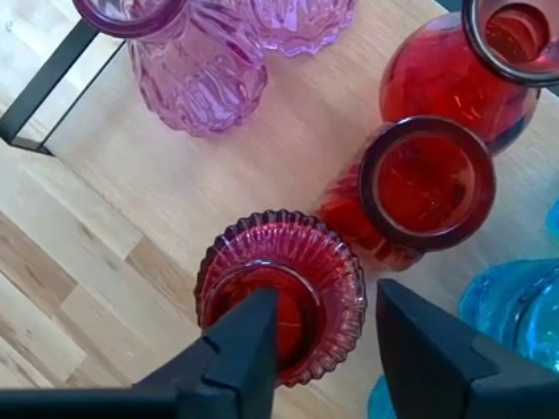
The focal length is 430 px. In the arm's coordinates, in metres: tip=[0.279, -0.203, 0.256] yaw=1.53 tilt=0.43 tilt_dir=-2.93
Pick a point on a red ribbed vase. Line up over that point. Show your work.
Red ribbed vase: pixel (280, 273)
Where the gripper would land: (336, 263)
Offset right in the image ≈ -0.013 m
Offset up in the image ≈ 0.005 m (as if seen from straight overhead; perspective puts the point's pixel below the landing spot)
Image right, in the arm's axes = (cos(yaw), sin(yaw)) = (cos(1.53), sin(1.53)) = (0.041, 0.999)
Image up, in the arm's axes = (-sin(yaw), cos(yaw)) = (-0.999, 0.041)
Move = offset right · image right + offset up · image up = -0.013 · (0.041, 0.999) + 0.005 · (-0.999, 0.041) = (-0.006, -0.013) m
Target = tip + move = (0.279, -0.203) + (-0.006, -0.013) = (0.273, -0.216) m
Distance to move = √((-0.006)² + (-0.013)²) = 0.014 m
Already lined up (within 0.02 m)? 0.014 < 0.02, so yes
